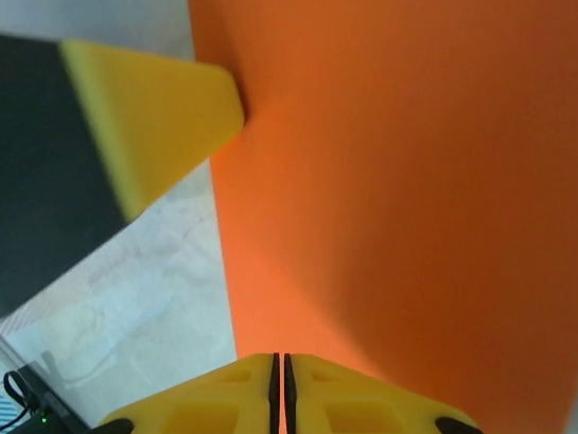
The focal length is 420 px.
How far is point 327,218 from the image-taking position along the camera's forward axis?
0.099 m

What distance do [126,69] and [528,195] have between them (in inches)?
2.94

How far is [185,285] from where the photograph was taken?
155mm

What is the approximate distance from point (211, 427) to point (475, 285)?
5.5 cm

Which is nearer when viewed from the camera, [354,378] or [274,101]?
[354,378]

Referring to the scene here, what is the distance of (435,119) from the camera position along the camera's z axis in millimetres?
75

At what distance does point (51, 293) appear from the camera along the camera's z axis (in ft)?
0.921

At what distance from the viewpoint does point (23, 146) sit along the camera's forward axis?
0.073m

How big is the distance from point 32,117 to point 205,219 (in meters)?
0.065

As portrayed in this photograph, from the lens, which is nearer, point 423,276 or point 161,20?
point 423,276

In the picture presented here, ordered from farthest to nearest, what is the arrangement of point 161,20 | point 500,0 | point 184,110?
point 161,20 → point 184,110 → point 500,0

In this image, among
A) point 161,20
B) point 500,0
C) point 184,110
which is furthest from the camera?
point 161,20

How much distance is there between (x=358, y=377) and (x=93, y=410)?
0.319 metres

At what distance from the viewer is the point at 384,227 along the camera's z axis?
9.0 cm

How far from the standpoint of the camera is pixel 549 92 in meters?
0.063

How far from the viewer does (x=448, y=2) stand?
0.221ft

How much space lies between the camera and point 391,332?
9.9 cm

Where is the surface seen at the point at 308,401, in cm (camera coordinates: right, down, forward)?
(0.3, 3.0, 6.8)

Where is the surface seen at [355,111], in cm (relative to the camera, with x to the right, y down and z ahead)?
(1.3, -2.1, 8.5)

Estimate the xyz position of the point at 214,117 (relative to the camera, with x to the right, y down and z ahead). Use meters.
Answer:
(-0.017, -0.023, 0.095)

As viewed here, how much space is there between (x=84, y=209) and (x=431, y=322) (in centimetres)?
7.5

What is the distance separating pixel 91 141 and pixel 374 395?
0.067m
